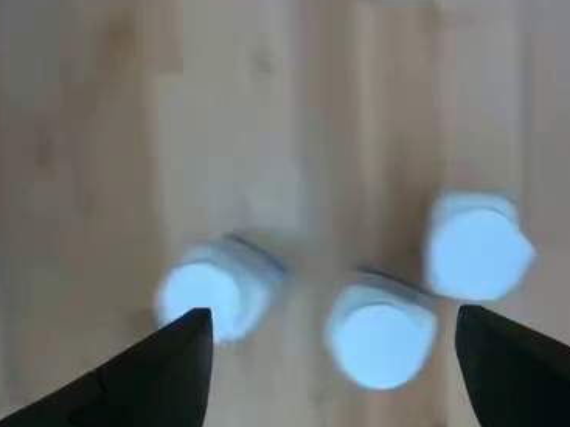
> Quick one: the point at (330, 8) or the point at (479, 269), which is farther out from the camera?
The point at (330, 8).
> Give me the range from the camera to the point at (56, 418). In m, please.
~0.060 metres.
> Tell me how far it is between the point at (398, 61) and the point at (56, 418). In m, please.
~0.272 metres.
> How far from the camera would you say the point at (180, 83) is (m)?
~0.318 metres.
> I'd like the distance from the camera to the point at (398, 61). In m, please.
~0.290 metres.
